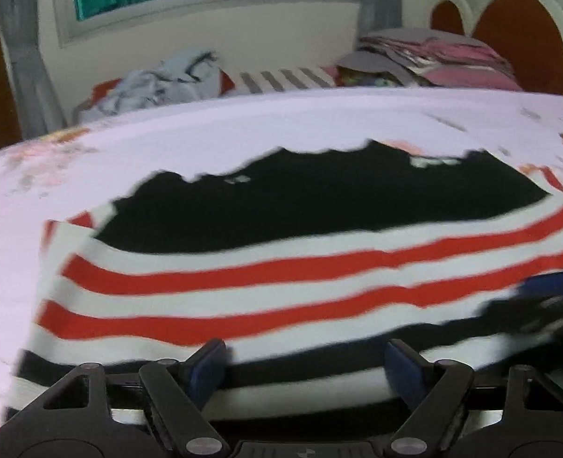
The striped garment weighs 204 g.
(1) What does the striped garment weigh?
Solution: The striped garment weighs 204 g.
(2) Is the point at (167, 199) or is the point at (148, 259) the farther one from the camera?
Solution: In terms of distance to the camera, between the point at (167, 199) and the point at (148, 259) the larger belongs to the point at (167, 199).
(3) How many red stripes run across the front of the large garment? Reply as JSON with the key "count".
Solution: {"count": 2}
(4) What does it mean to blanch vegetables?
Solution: Boil briefly, then cool in ice water.
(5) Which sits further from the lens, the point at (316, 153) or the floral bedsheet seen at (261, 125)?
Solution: Looking at the floral bedsheet seen at (261, 125) and the point at (316, 153), the one further back is the floral bedsheet seen at (261, 125).
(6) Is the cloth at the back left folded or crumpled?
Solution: It is crumpled in a loose heap.
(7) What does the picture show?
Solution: A black, white and red striped garment lies on a bed in front of a black gripper, with more cloth piled behind it.
